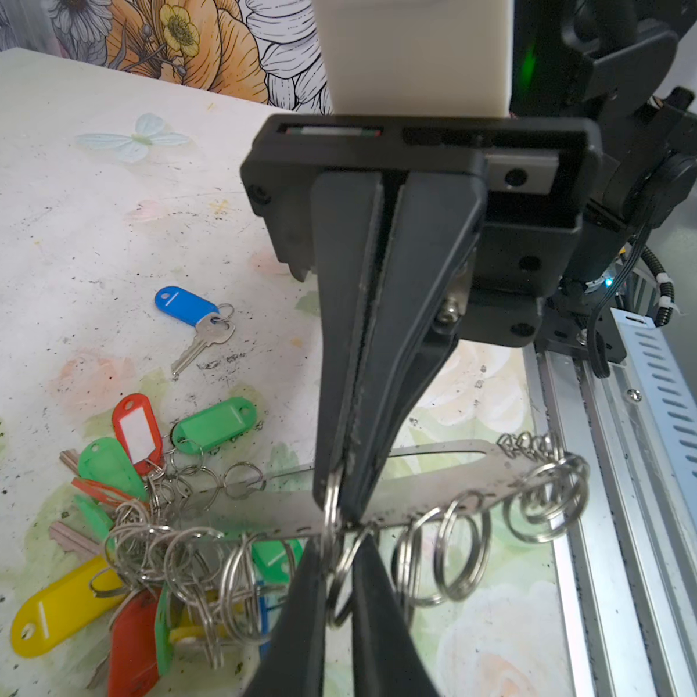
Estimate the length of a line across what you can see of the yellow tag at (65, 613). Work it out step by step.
Real size ≈ 2.1 cm
Edges: (47, 587), (77, 631)
Size in the image = sqrt((77 - 47)^2 + (631 - 587)^2) = 53 px
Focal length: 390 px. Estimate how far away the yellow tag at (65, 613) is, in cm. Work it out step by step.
Distance = focal length * real size / size in the image = 390 * 2.1 / 53 = 15.5 cm
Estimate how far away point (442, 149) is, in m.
0.106
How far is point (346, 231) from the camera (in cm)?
10.1
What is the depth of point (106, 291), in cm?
29.1
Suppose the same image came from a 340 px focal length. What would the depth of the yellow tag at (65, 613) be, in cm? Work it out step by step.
Distance = focal length * real size / size in the image = 340 * 2.1 / 53 = 13.5 cm
